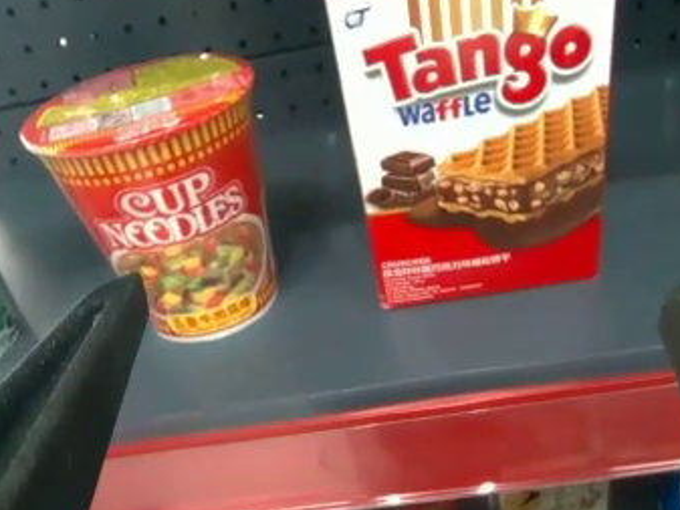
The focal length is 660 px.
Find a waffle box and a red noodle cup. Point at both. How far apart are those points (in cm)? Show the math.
Waffle box: pixel (469, 47), depth ≈ 22.6 cm
Red noodle cup: pixel (138, 138), depth ≈ 23.3 cm
Offset across the image ≈ 12.0 cm
Depth offset = 23.3 − 22.6 = 0.7 cm
Straight-line distance = √(offset across the image² + depth offset²) = √(12.0² + 0.7²) = 12.0 cm
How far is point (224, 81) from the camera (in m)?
0.265
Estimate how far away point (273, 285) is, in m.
0.321
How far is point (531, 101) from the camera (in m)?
0.239
